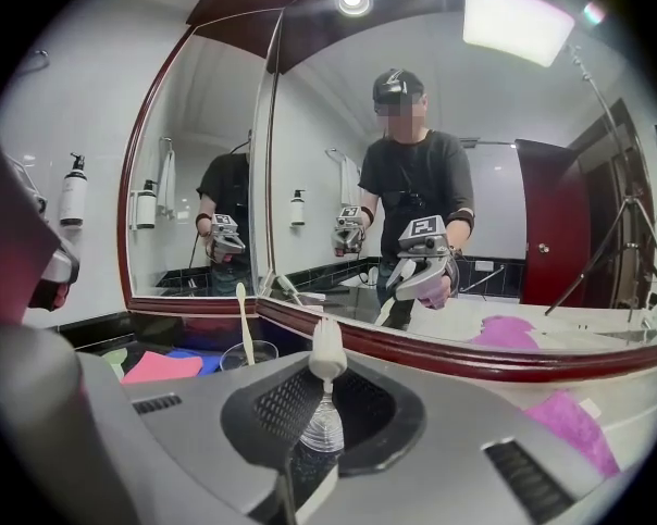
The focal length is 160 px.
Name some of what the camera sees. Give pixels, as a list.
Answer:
- red-framed corner mirror [318,137]

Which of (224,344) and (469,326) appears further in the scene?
(469,326)

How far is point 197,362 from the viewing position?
0.227m

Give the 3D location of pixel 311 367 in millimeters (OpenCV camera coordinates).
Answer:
(-11, 65, 90)

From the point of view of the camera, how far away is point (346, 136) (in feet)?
3.795

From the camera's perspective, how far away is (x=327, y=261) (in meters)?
1.033

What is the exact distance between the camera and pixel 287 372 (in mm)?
76

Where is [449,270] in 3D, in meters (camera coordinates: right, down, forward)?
(0.215, 0.012, 0.249)

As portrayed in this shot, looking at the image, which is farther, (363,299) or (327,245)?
(327,245)

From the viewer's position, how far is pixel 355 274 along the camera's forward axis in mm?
1406

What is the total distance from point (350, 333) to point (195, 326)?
33.9 centimetres

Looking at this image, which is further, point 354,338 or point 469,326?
point 469,326

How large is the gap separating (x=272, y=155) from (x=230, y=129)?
1.269 metres

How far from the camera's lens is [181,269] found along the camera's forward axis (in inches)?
44.23

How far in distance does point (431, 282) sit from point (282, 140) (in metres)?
0.834

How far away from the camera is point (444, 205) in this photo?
571mm

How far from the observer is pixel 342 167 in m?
1.081

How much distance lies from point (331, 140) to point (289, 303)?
1177 mm
